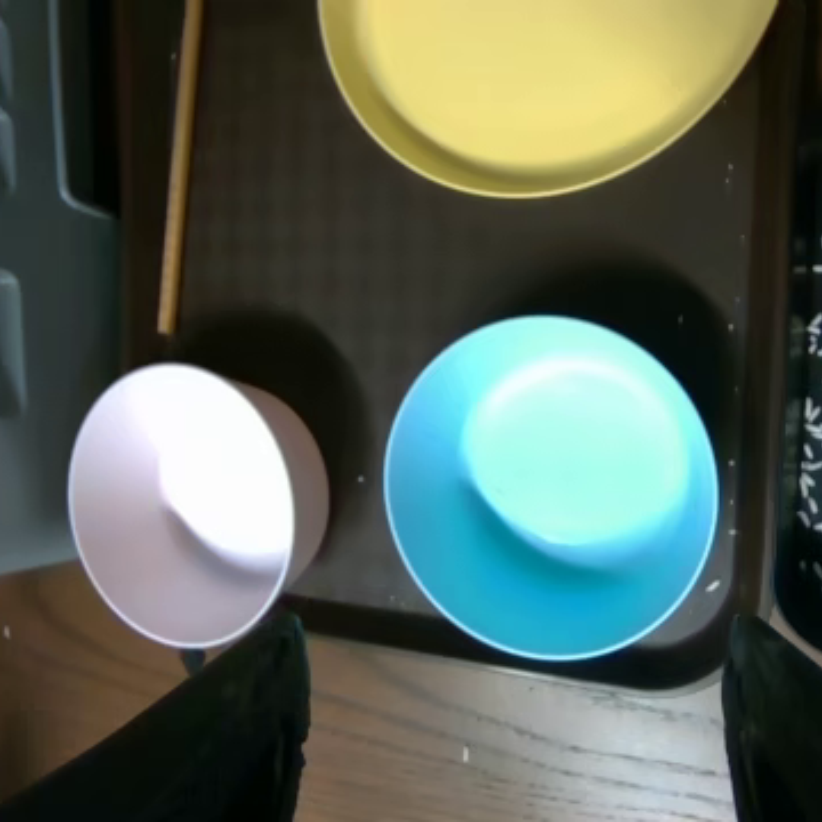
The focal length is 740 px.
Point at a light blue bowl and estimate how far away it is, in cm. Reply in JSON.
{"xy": [551, 464], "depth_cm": 29.8}
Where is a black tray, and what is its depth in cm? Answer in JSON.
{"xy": [355, 263], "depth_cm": 32.8}
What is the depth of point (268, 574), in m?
0.352
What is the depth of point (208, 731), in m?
0.074
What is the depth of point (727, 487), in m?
0.281
